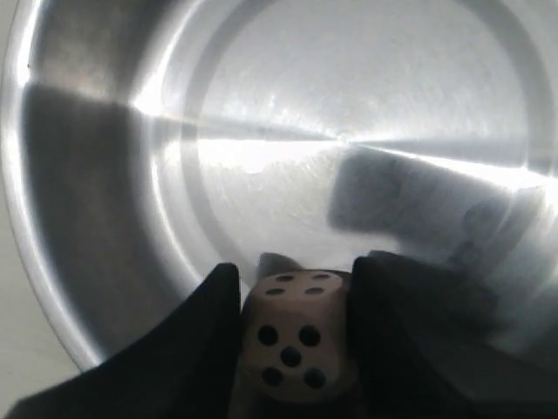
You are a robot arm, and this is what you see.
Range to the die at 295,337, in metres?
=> 0.104
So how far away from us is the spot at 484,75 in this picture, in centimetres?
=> 12.4
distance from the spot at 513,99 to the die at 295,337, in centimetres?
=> 8.9
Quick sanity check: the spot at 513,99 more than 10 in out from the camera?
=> No.
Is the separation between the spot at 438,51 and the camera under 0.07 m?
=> No.
